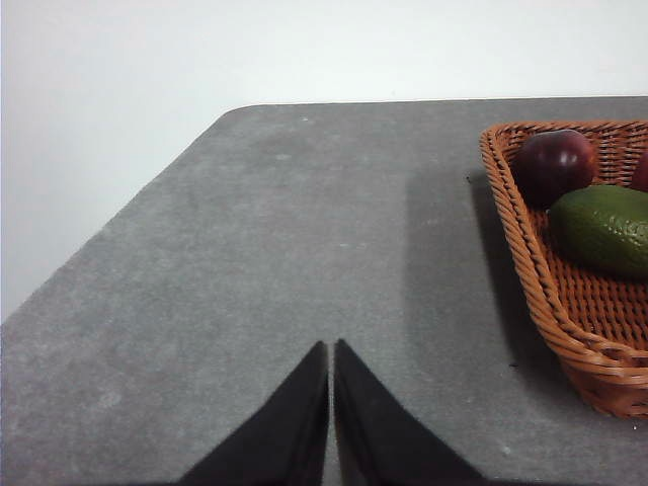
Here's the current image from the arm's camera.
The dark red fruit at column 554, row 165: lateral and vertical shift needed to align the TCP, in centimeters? right 16.9 cm, then up 0.3 cm
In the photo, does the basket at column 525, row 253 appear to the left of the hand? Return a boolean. false
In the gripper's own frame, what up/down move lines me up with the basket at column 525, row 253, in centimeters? down 2.1 cm
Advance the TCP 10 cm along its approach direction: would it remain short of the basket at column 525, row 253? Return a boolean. true
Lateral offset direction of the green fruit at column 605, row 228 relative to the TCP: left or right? right
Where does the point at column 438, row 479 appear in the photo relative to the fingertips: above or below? below
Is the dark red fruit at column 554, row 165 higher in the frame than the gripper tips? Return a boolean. true
